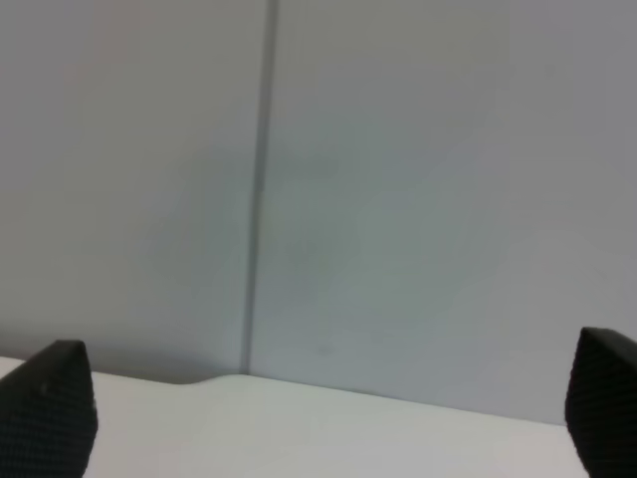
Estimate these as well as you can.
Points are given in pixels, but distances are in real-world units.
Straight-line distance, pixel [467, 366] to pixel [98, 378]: 13.5 inches.
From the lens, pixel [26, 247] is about 23.0 inches away.
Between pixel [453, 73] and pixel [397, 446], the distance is 12.4 inches.
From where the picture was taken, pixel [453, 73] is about 18.9 inches away.
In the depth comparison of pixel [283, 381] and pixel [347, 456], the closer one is pixel [347, 456].
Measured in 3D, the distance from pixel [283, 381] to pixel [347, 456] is 4.2 inches.
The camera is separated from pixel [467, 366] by 22.8 inches.
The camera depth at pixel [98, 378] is 21.5 inches.
